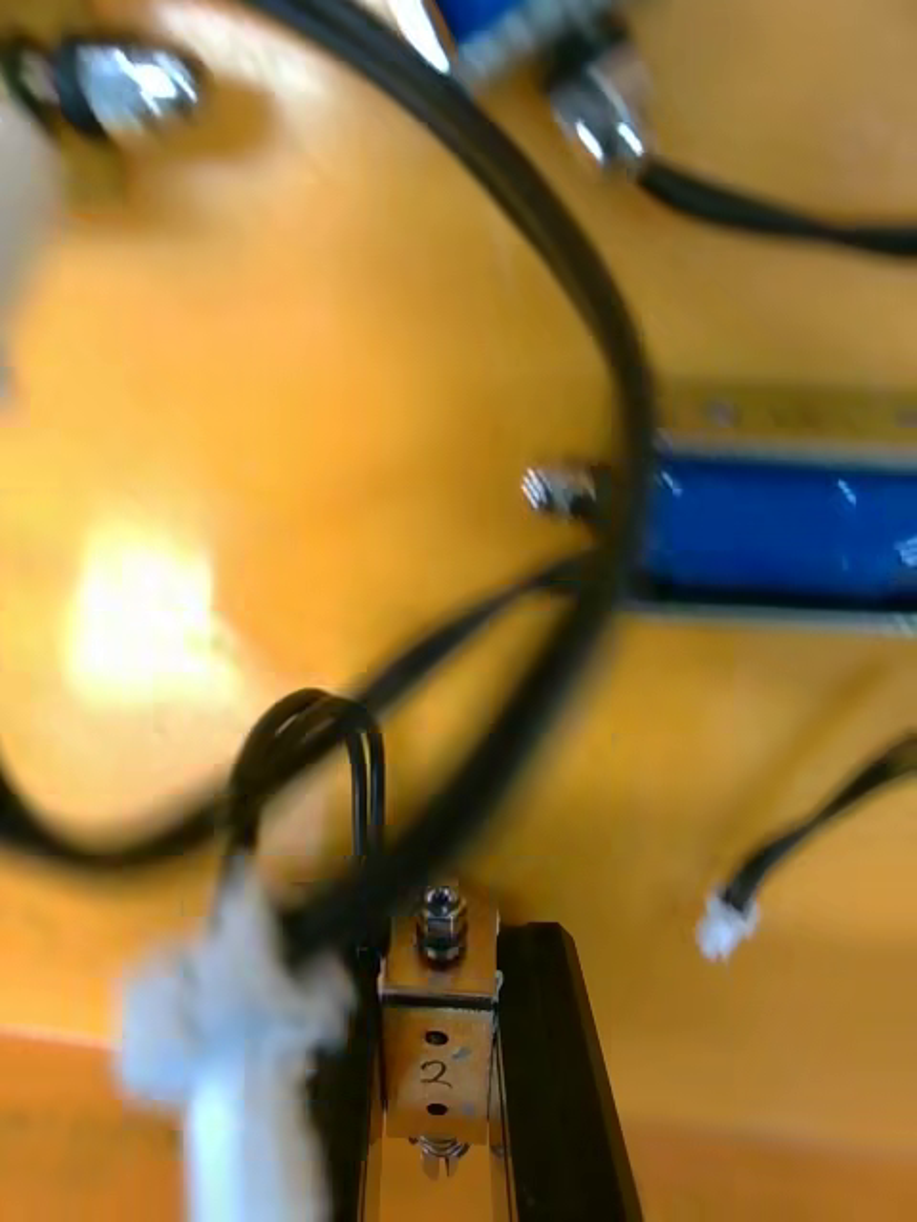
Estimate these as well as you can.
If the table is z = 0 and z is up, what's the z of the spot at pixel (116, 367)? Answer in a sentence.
Its height is 0.000 m.
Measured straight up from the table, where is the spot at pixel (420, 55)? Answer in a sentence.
Its height is 0.015 m.
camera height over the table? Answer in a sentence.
The camera is at 0.063 m.
